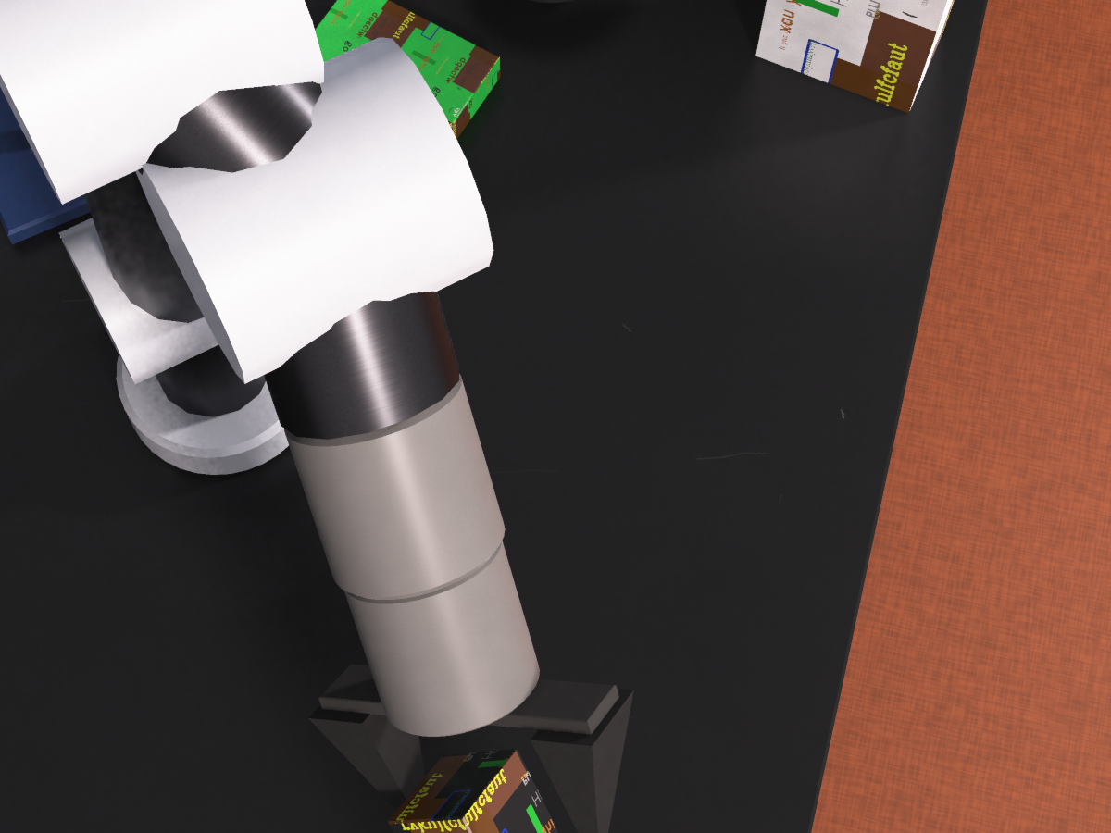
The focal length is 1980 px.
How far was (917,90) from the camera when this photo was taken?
1.212 meters

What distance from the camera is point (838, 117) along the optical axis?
1230 mm

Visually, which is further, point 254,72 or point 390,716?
point 390,716

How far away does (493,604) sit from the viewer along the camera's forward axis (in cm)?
70.3

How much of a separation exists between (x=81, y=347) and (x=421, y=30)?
285 mm

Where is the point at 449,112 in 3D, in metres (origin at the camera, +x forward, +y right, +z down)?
(1.200, -0.064, -0.185)

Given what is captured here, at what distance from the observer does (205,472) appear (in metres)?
1.128

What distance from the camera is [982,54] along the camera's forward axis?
2.149m

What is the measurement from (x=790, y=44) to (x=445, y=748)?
0.480m

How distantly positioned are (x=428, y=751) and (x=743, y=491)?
233mm

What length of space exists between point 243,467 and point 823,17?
435mm

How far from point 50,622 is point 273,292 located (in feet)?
1.763

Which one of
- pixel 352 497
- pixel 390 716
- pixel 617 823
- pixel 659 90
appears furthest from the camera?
pixel 659 90

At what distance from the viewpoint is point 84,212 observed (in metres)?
1.193

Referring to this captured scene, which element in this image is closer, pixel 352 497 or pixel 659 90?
pixel 352 497

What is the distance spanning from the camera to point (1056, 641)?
190.0 centimetres

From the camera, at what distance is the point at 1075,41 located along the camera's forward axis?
2157 millimetres

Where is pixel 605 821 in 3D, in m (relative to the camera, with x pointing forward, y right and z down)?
(0.739, 0.019, 0.151)

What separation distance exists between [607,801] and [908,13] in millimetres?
585

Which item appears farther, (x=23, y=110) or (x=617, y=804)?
(x=617, y=804)

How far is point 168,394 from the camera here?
3.621 ft

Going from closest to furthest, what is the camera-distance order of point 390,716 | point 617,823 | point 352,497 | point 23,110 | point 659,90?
point 23,110 < point 352,497 < point 390,716 < point 617,823 < point 659,90

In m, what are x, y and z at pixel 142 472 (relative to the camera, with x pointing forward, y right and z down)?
(1.135, -0.238, 0.032)
